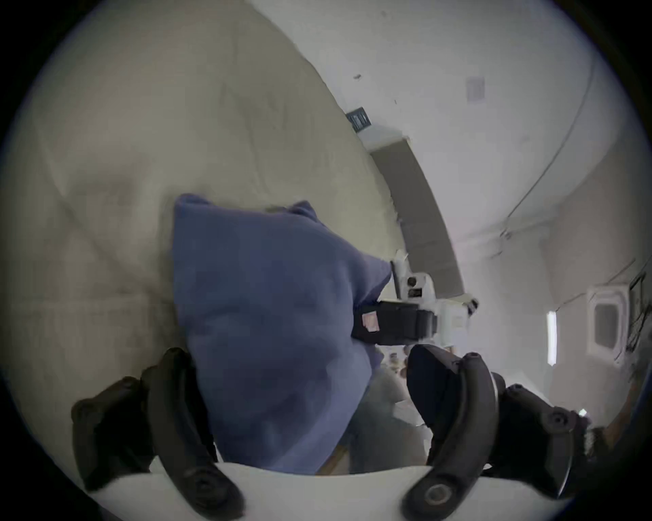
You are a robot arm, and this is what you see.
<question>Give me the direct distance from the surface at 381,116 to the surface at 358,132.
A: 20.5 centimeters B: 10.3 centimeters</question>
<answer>A</answer>
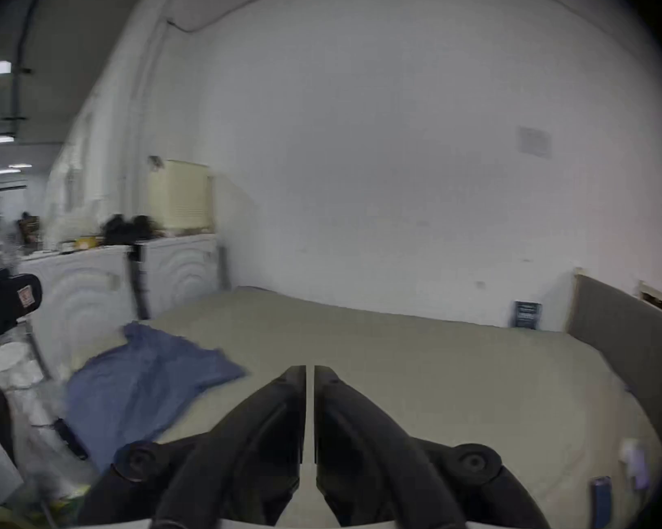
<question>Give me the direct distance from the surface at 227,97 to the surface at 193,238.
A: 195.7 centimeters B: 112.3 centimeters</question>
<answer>B</answer>
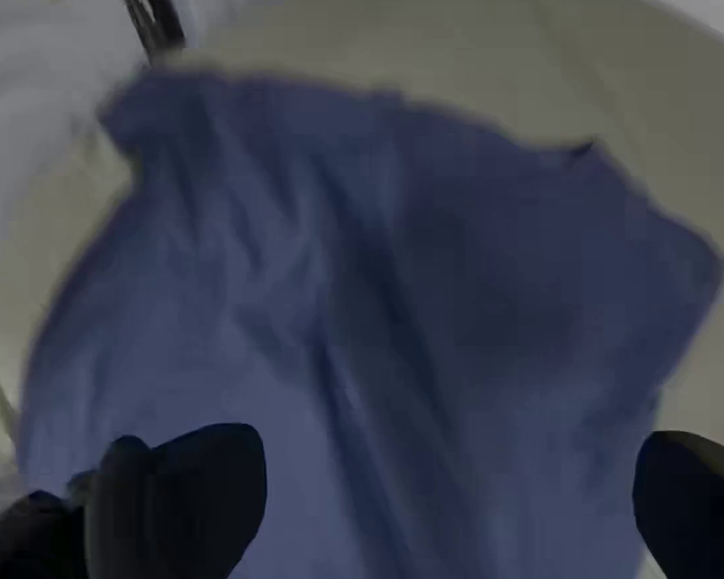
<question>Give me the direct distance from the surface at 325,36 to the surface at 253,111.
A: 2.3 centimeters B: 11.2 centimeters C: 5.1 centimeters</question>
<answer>B</answer>
